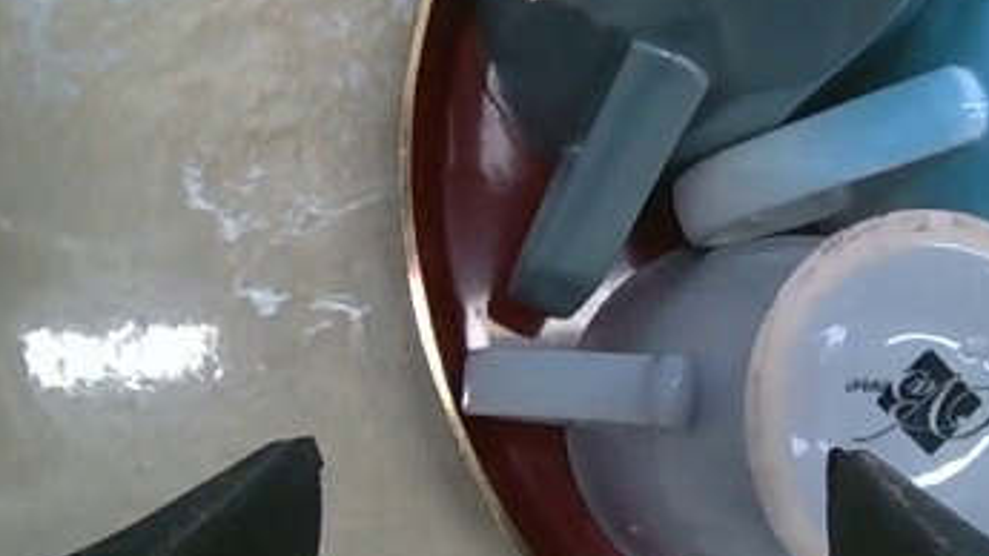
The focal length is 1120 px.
To be in line with the blue handle located at (x=781, y=179), the fingertips should slide 3.8 centimetres to the right.
Moving straight along its axis, the tool tip reaches the level of the mug located at (x=915, y=336) after 3.6 centimetres.
The axial distance from the jaws to the blue handle located at (x=781, y=179) is 8.2 centimetres.
